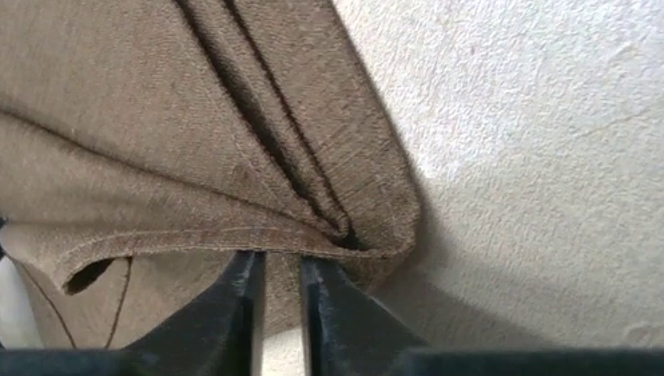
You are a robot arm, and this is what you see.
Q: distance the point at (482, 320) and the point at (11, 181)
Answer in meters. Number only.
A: 0.244
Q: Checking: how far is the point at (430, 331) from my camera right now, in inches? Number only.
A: 5.4
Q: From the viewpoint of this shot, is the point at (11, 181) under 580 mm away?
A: Yep.
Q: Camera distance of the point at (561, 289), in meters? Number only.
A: 0.114
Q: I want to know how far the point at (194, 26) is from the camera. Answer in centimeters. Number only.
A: 16.6
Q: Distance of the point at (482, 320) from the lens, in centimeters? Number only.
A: 12.7
